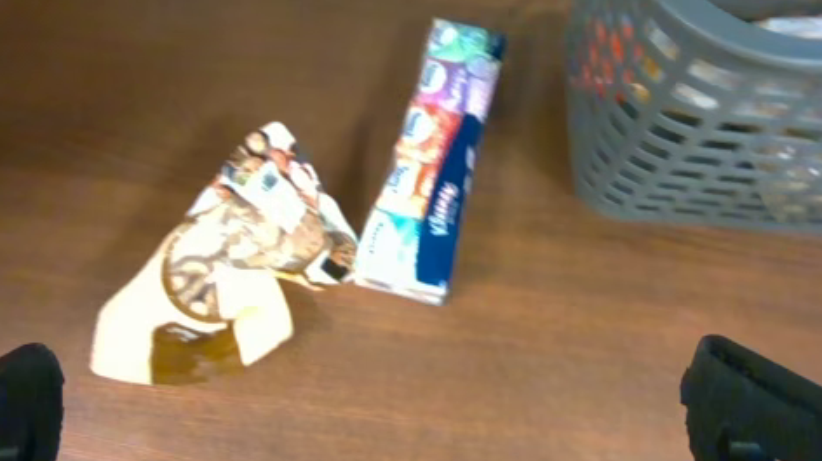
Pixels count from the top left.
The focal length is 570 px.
Width-wise, the snack packet at <410, 235> comes in at 2.7 inches.
Of the basket at <751, 127> and the snack packet at <410, 235>, the more distant from the viewpoint is the snack packet.
